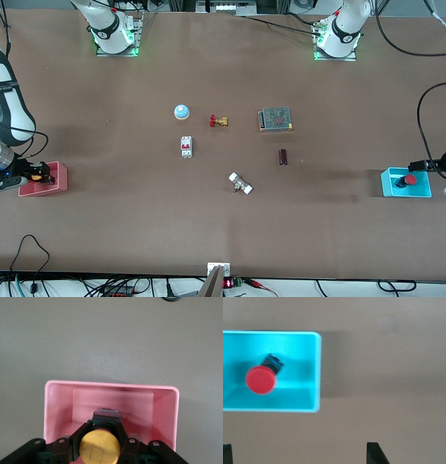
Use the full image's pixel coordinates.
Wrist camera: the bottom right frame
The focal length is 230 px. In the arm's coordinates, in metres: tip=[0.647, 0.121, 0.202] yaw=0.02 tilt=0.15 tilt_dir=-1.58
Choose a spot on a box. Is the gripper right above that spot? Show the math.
Box: pixel (317, 371)
Going straight down, the gripper lands at: (309, 371)
Offset right in the image ~ 0.013 m
Offset up in the image ~ 0.016 m
Image right, in the arm's axes = (cos(yaw), sin(yaw)) = (cos(0.02), sin(0.02)) = (1.000, 0.020)
Image up, in the arm's axes = (-sin(yaw), cos(yaw)) = (-0.020, 1.000)
Move = offset right * image right + offset up * image up = 0.013 * (1.000, 0.020) + 0.016 * (-0.020, 1.000) = (0.013, 0.016) m
Target = tip + move = (0.647, 0.121) + (0.013, 0.016) = (0.660, 0.137) m
Distance to move = sqrt(0.013**2 + 0.016**2) = 0.021 m
Lined up (within 0.02 m)? 0.021 >= 0.02, so no
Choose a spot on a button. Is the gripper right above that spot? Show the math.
Button: pixel (262, 380)
Going straight down, the gripper lands at: (309, 371)
Offset right in the image ~ -0.057 m
Offset up in the image ~ 0.012 m (as if seen from straight overhead; perspective puts the point's pixel below the landing spot)
Image right, in the arm's axes = (cos(yaw), sin(yaw)) = (cos(0.02), sin(0.02)) = (1.000, 0.020)
Image up, in the arm's axes = (-sin(yaw), cos(yaw)) = (-0.020, 1.000)
Move = offset right * image right + offset up * image up = -0.057 * (1.000, 0.020) + 0.012 * (-0.020, 1.000) = (-0.057, 0.011) m
Target = tip + move = (0.647, 0.121) + (-0.057, 0.011) = (0.590, 0.132) m
Distance to move = sqrt((-0.057)**2 + 0.011**2) = 0.058 m
Lined up (within 0.02 m)? 0.058 >= 0.02, so no
